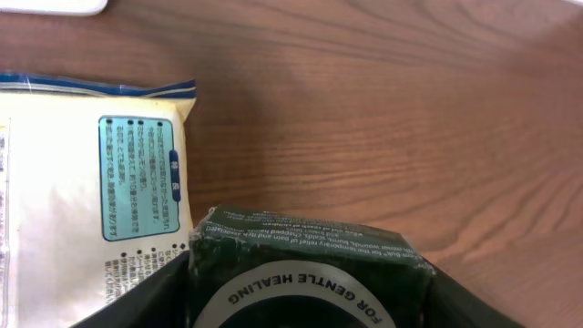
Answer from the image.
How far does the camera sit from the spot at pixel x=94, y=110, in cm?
Along the camera's viewing axis, the spot at pixel x=94, y=110 is 14.2 centimetres out.
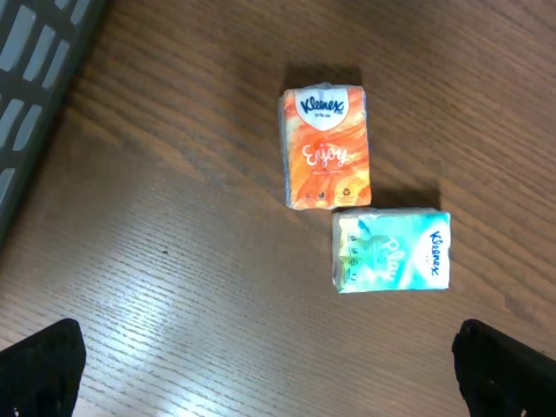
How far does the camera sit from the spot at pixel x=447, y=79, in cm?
Along the camera's viewing axis, the spot at pixel x=447, y=79 is 26.7 centimetres out.
